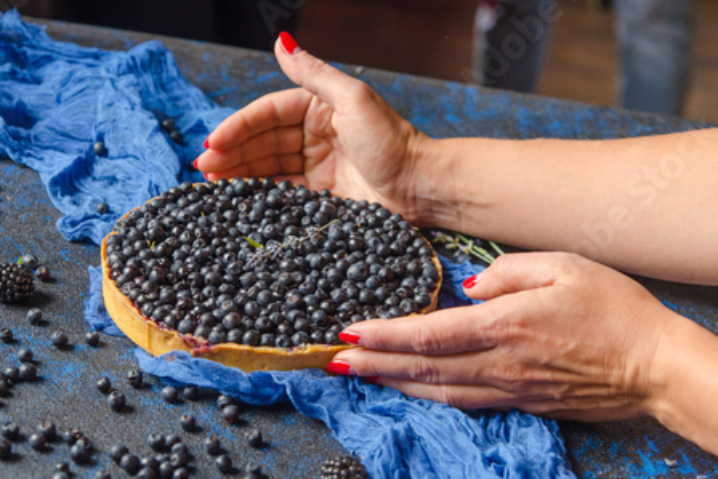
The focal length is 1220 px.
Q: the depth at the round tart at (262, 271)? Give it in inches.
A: 32.7 in
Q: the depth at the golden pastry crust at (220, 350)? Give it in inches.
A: 30.5 in
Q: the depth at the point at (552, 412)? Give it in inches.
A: 30.8 in
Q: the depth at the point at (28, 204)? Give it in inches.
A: 37.2 in
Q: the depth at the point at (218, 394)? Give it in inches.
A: 31.2 in
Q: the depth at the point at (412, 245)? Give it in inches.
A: 34.5 in
